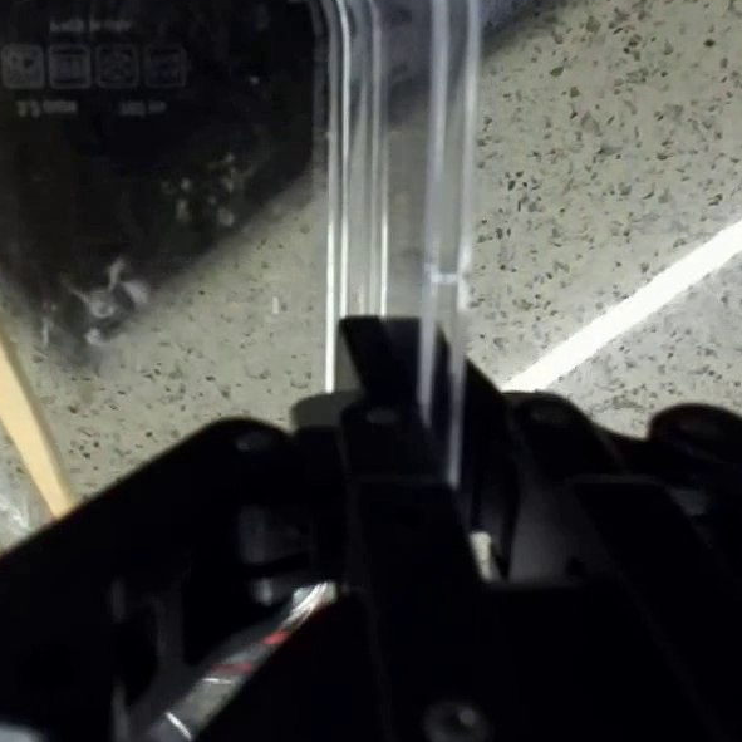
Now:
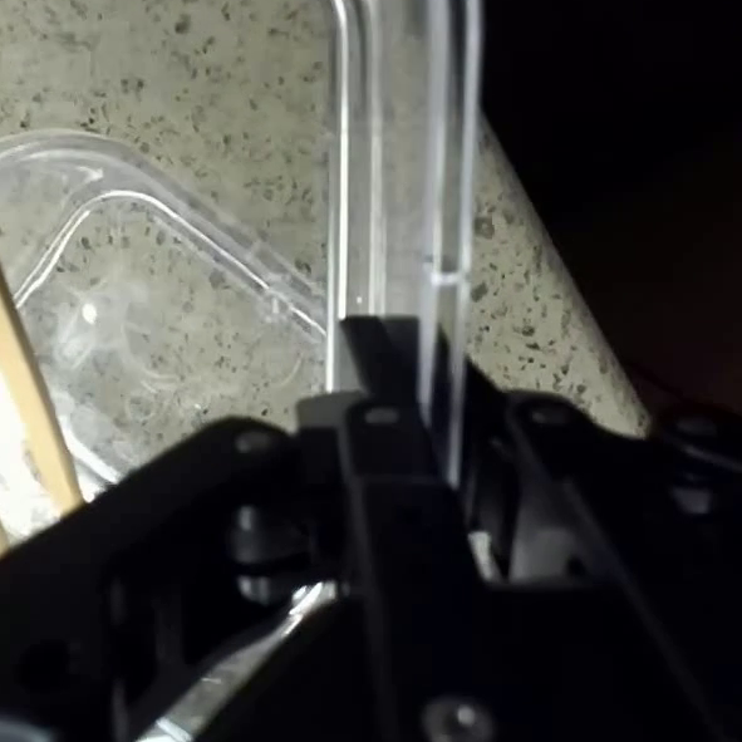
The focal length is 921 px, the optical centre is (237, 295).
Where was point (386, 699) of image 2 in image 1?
on the gripper
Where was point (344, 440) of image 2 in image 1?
on the gripper
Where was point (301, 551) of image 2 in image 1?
on the gripper
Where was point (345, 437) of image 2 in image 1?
on the gripper
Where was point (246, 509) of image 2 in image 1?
on the gripper
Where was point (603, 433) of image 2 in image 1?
on the gripper
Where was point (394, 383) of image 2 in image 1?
on the gripper
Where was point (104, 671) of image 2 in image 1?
on the gripper
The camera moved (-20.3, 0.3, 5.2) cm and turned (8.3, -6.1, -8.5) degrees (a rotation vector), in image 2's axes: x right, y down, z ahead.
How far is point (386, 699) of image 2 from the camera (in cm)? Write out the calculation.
Same point in image 1: it moves with the camera, so can't triangulate
Depth by eye ≈ 7.3 cm
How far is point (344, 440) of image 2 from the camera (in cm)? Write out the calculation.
Same point in image 1: it moves with the camera, so can't triangulate
Depth by eye ≈ 12.4 cm
